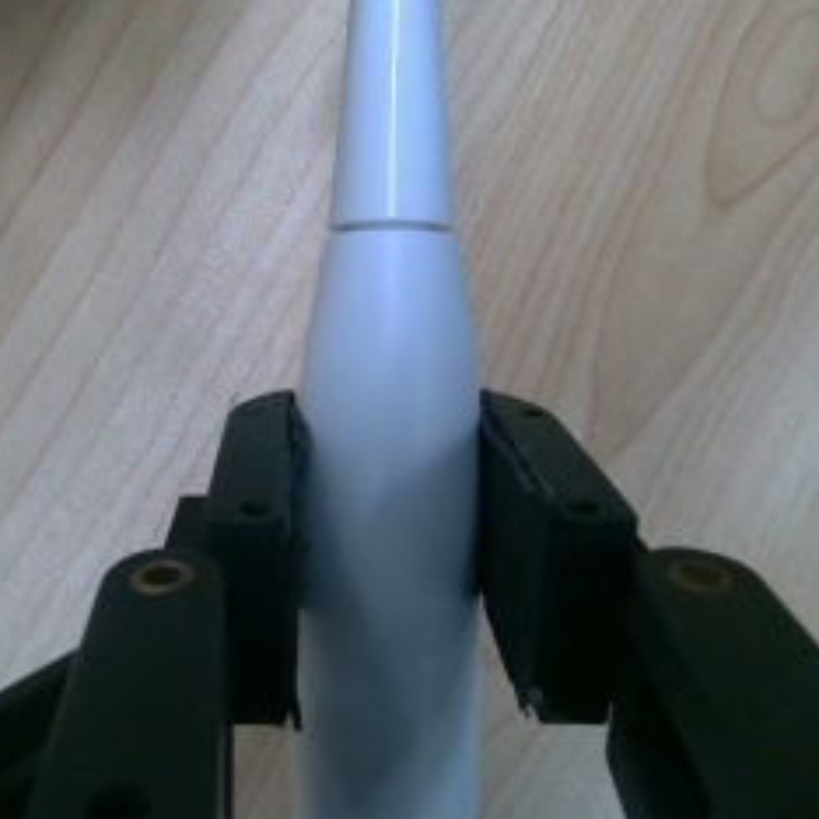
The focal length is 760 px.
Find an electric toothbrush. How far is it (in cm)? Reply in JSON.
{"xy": [390, 519], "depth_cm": 9.3}
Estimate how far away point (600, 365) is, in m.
0.14
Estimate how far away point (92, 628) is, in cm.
6.4
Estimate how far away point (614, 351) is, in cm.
14.5
